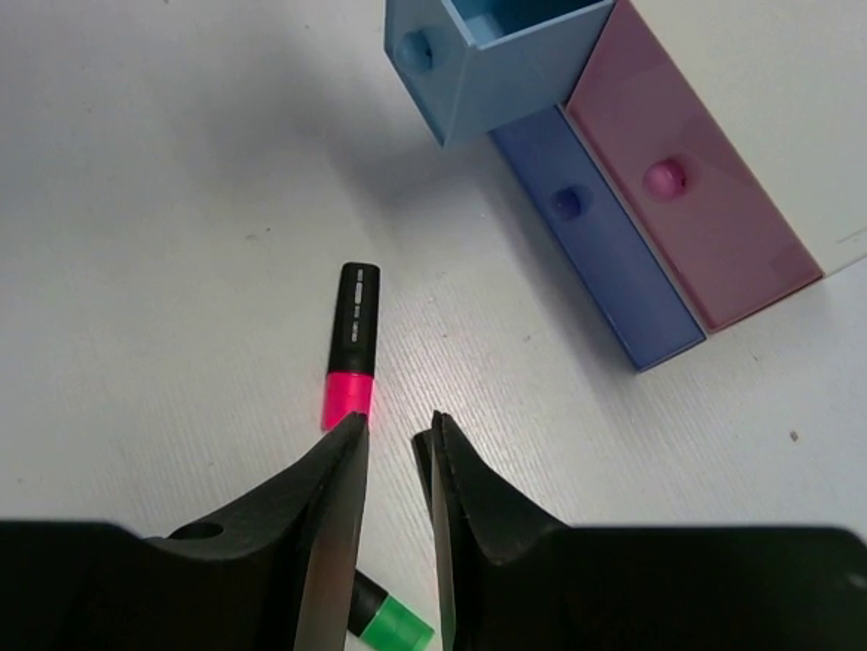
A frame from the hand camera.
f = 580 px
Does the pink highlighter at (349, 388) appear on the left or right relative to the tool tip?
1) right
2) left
2) left
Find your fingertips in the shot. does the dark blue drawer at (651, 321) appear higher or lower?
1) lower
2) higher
2) higher
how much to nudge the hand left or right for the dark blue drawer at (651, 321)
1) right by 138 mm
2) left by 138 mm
1) right by 138 mm
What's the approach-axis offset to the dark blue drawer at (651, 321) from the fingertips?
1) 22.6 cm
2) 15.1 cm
2) 15.1 cm
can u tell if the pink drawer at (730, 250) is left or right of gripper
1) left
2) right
2) right
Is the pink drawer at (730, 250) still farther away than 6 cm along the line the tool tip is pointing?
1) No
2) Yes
2) Yes
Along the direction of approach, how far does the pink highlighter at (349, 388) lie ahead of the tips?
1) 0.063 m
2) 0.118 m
2) 0.118 m
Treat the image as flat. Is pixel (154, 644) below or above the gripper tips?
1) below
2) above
1) below
